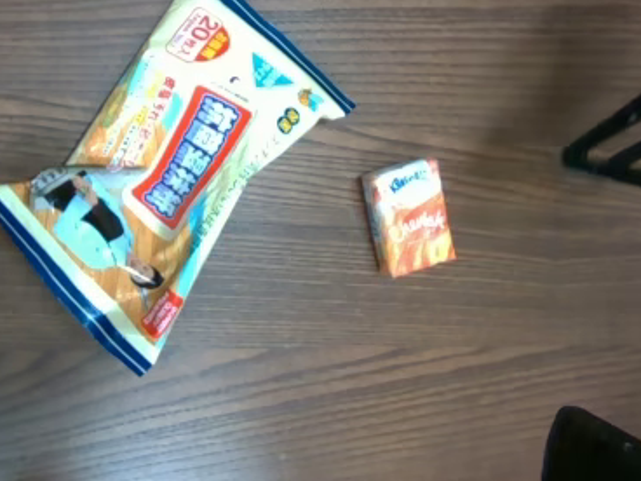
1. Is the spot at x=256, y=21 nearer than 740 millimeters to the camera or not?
yep
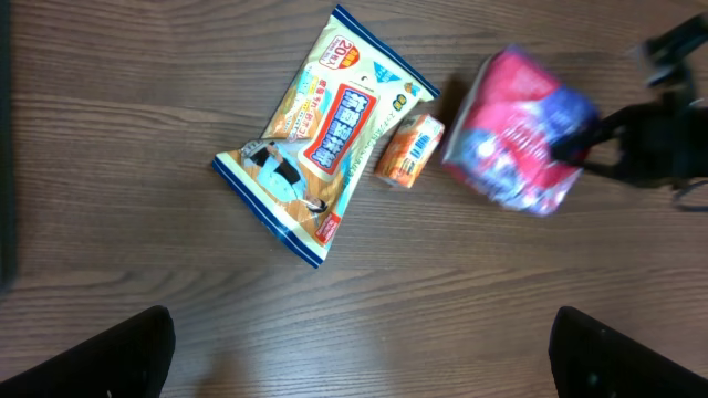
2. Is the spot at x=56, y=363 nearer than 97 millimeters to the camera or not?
yep
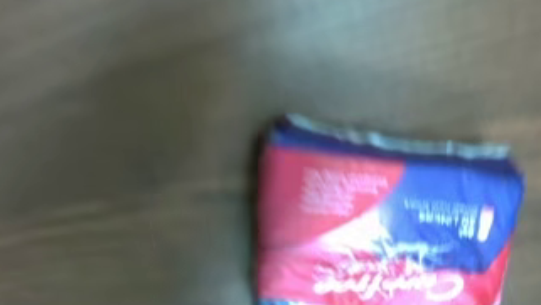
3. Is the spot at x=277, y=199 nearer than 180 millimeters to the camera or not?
nope
